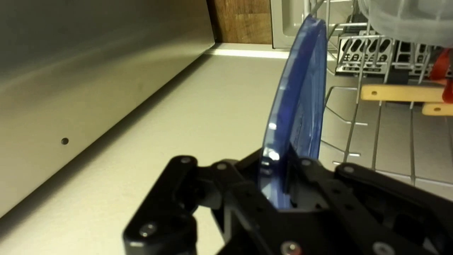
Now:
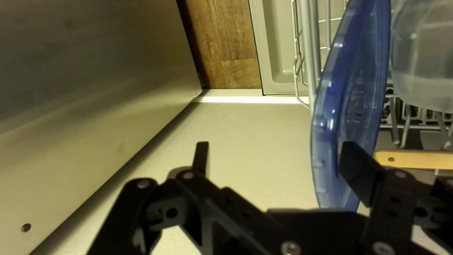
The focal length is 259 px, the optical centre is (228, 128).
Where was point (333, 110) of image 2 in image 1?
moved
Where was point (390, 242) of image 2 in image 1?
on the gripper
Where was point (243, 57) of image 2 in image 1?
[257, 12]
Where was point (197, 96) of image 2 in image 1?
[209, 49]
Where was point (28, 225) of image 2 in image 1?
[66, 139]
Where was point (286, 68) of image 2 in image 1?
[296, 22]
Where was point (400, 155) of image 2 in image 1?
[382, 89]
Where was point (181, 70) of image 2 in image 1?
[196, 21]
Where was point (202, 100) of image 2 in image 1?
[214, 52]
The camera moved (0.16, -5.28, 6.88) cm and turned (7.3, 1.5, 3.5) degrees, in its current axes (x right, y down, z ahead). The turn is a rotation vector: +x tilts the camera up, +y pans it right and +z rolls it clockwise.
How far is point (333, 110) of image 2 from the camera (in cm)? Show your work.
Match in image 1: it moved, so can't triangulate
Depth by eye: about 14.6 cm
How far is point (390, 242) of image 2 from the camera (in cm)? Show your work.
Match in image 1: it moves with the camera, so can't triangulate
Depth by eye: about 7.0 cm
